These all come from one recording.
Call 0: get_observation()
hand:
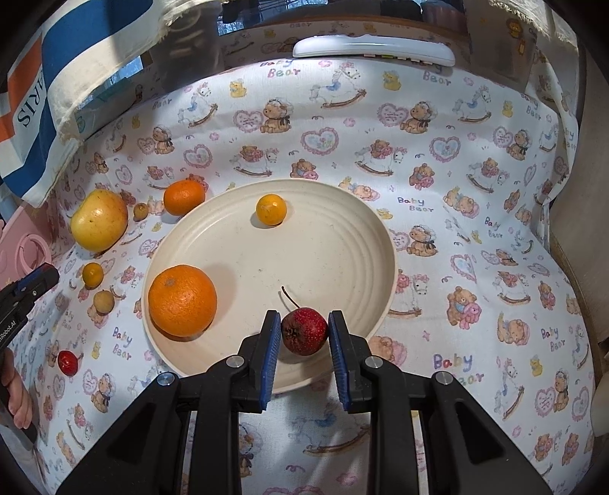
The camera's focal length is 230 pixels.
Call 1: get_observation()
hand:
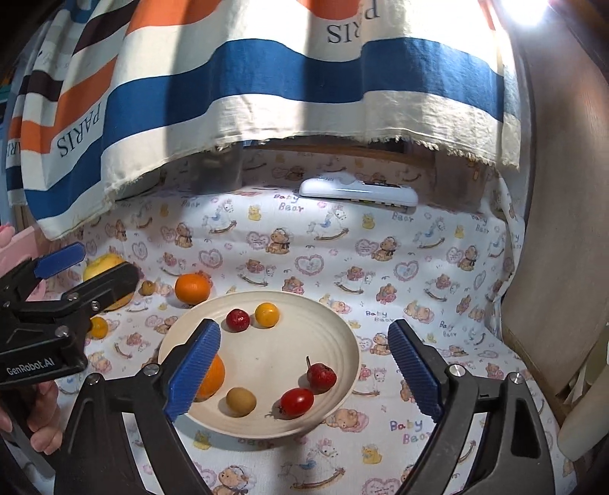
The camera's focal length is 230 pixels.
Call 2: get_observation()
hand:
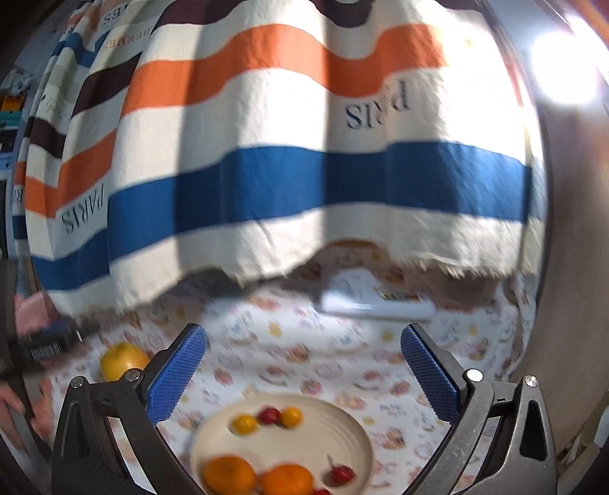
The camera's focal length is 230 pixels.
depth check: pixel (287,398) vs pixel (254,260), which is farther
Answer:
Pixel (287,398).
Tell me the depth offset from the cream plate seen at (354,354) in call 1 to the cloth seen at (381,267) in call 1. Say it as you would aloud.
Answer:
Nine centimetres.
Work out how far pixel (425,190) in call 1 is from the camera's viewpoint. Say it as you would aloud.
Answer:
Thirty-four centimetres.
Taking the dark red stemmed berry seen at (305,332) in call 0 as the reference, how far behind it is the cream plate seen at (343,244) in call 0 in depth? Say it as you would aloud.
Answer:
Eight centimetres.
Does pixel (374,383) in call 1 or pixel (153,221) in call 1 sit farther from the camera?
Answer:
Pixel (153,221) in call 1.
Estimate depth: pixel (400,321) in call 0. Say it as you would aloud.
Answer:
Fourteen centimetres.
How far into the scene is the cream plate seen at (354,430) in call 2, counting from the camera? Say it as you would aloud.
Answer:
Twenty-two centimetres.
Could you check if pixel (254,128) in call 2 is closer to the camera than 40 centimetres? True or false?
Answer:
True.
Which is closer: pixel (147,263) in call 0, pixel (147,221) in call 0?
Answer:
Pixel (147,263) in call 0.
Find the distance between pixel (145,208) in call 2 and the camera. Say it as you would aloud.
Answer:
Eighteen centimetres.
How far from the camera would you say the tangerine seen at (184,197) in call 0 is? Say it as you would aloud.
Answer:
Twenty-two centimetres.
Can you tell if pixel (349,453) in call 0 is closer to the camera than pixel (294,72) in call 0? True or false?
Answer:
True.
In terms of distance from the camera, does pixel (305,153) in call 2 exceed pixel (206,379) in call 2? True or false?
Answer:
False.
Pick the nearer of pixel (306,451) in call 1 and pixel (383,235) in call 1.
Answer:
Pixel (306,451) in call 1.
